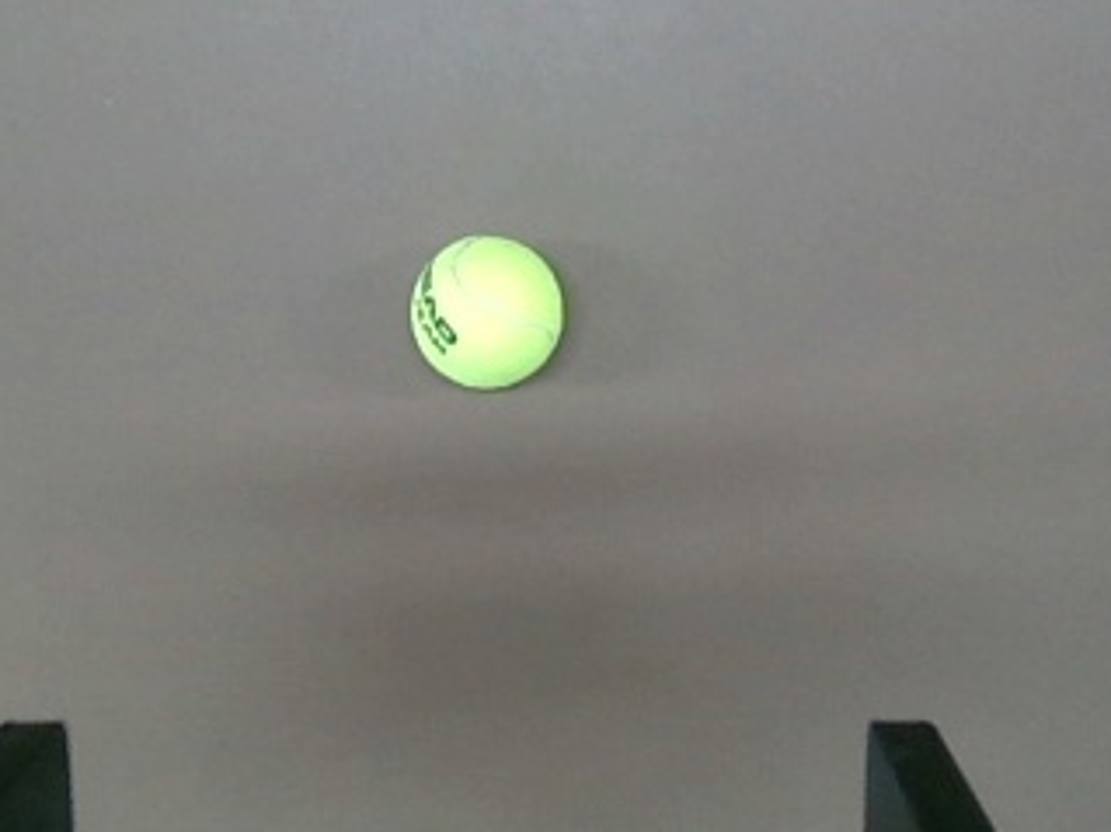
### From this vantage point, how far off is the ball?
Estimated at 56.6 cm.

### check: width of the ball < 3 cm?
no

